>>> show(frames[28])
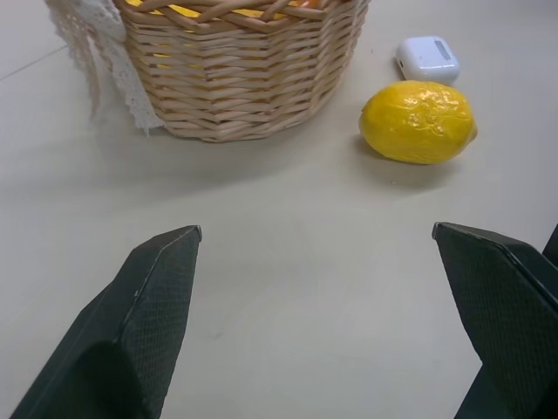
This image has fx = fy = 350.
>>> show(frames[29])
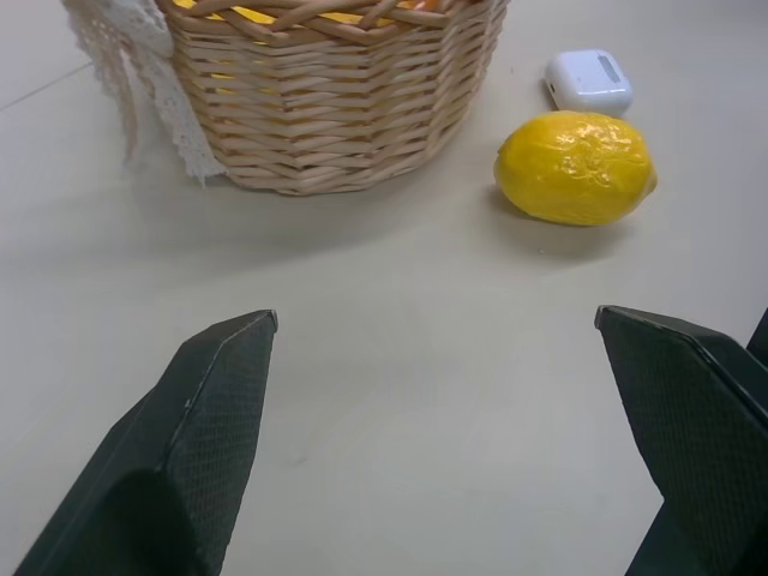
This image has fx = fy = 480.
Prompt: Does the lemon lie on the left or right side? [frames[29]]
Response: Right

